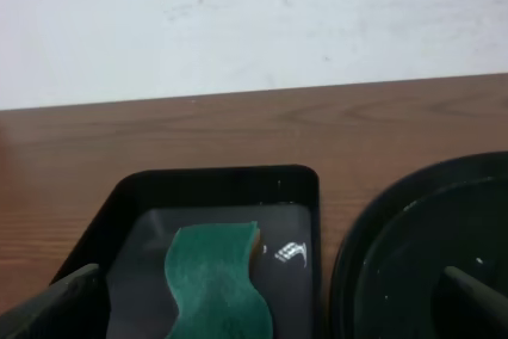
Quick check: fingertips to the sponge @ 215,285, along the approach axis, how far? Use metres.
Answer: 0.124
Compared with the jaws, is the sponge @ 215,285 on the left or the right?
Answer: left
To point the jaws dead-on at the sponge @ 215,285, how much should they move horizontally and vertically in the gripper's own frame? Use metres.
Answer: 0.037 to the left and 0.126 down
